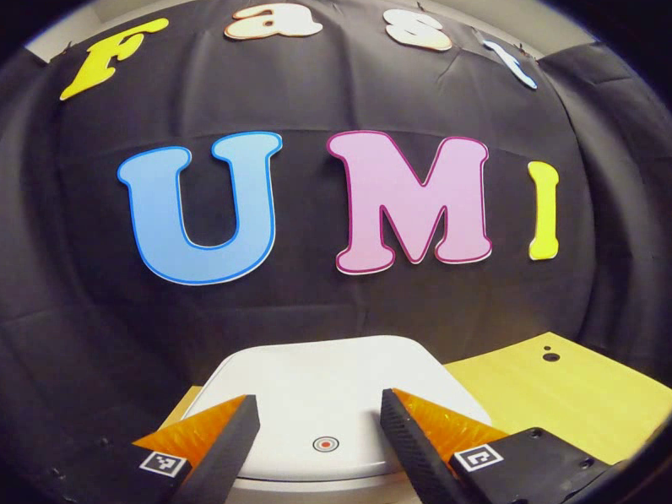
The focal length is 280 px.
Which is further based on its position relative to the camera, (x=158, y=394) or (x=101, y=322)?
(x=158, y=394)

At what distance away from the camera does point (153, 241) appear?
444 millimetres

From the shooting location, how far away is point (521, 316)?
620 mm

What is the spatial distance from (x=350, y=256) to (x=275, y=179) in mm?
214

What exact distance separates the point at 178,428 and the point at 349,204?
0.461 meters

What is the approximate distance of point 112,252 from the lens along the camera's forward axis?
1.434ft

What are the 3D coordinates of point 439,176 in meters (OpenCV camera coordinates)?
(0.209, -0.174, 0.498)

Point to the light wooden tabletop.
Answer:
(562, 392)

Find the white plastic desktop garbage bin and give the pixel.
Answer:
(317, 501)

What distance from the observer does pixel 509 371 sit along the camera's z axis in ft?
1.746

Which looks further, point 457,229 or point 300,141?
point 457,229

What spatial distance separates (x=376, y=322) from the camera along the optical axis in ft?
1.821

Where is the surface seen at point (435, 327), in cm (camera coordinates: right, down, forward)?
(23.7, 19.8, 58.3)

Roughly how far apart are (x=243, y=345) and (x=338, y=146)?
501 millimetres

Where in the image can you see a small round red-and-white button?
(327, 443)

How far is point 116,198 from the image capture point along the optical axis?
41.4 cm

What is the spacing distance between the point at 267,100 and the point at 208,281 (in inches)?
16.46

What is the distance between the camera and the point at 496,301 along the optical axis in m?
0.590

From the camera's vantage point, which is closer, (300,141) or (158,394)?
(300,141)

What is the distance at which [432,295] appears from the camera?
55.7 centimetres
